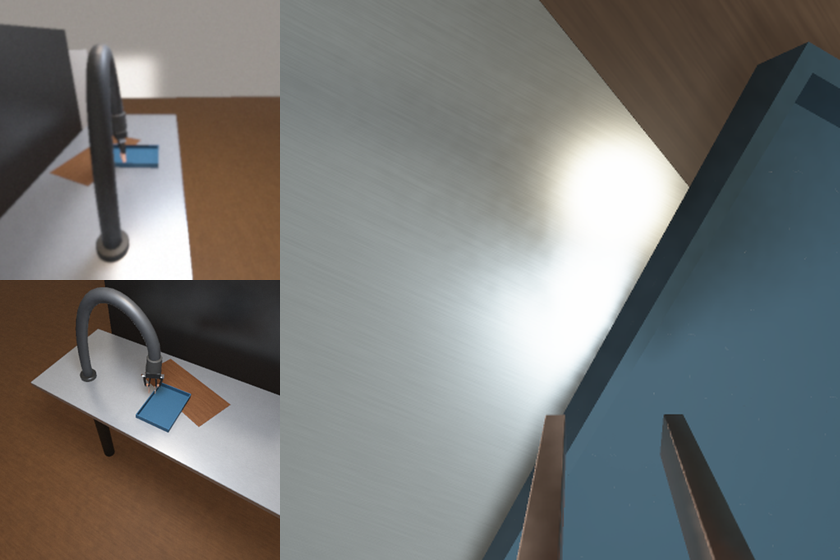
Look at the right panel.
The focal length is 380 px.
- depth to point (727, 497): 15 cm
- closest between the tray at (799, 356) and point (293, 519): the tray at (799, 356)
- d(the tray at (799, 356), point (293, 519)): 22 cm
- point (547, 119) z distance from camera: 11 cm
- distance from camera to point (680, 37): 10 cm
